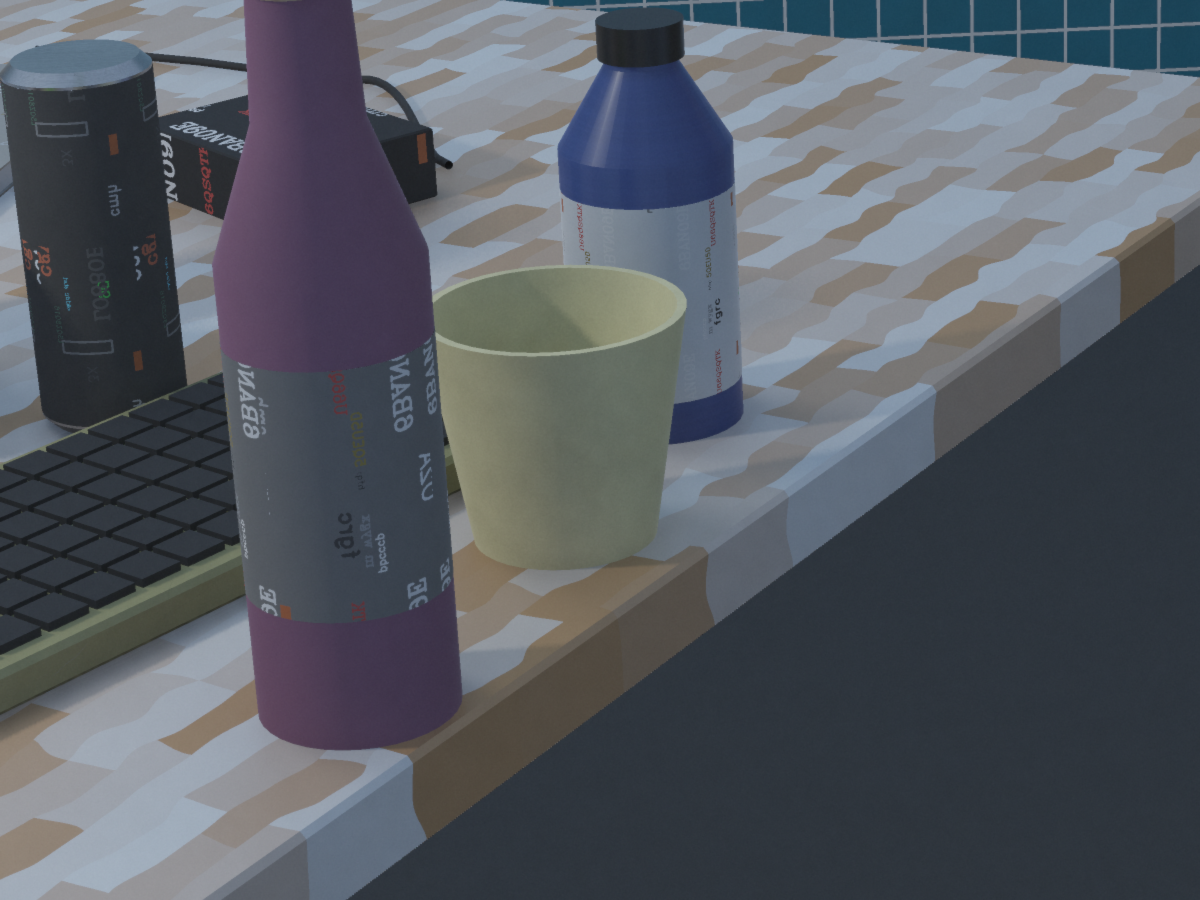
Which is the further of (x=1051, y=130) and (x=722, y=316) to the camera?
(x=1051, y=130)

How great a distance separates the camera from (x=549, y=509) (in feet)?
3.304

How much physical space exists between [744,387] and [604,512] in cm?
16.3

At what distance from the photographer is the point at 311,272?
859 mm

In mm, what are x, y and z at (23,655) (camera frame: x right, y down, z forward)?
(-171, 61, 948)

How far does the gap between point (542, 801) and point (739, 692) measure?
0.726 feet

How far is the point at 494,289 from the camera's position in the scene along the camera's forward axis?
3.448 ft

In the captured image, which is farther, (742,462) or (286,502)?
(742,462)

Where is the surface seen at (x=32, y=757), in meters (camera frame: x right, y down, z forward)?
(-0.162, 0.088, 0.917)

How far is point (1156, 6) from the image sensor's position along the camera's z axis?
3404 millimetres

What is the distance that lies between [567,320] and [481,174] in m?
0.373

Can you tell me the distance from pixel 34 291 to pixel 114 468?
0.310 ft

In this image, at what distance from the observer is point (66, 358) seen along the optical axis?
113.6 centimetres

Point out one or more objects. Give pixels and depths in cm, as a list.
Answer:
- cup [560, 416]: 98.9 cm

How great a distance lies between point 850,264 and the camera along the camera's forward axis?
1.280m

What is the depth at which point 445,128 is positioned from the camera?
58.66 inches

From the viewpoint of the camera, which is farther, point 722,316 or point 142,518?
point 722,316

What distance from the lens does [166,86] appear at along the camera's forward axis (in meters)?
1.584
